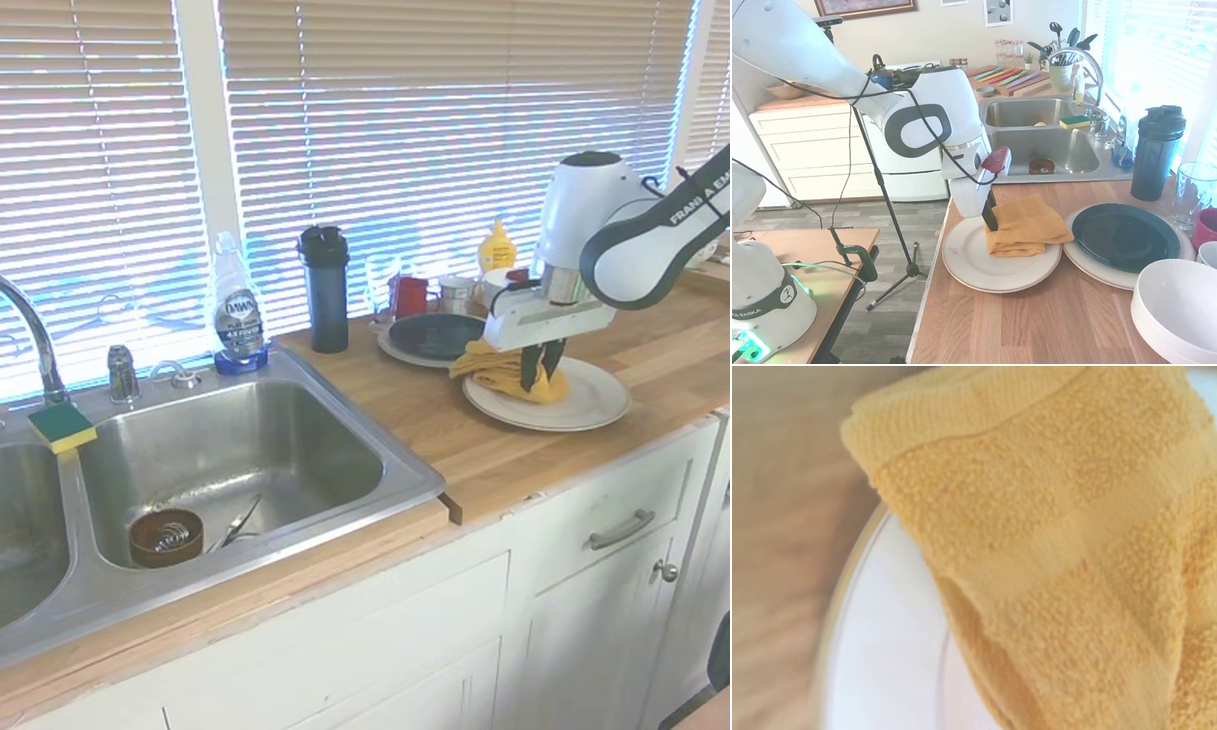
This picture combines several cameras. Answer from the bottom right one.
Distance of point (871, 663) from camera < 10 in? Return a boolean. Answer: true
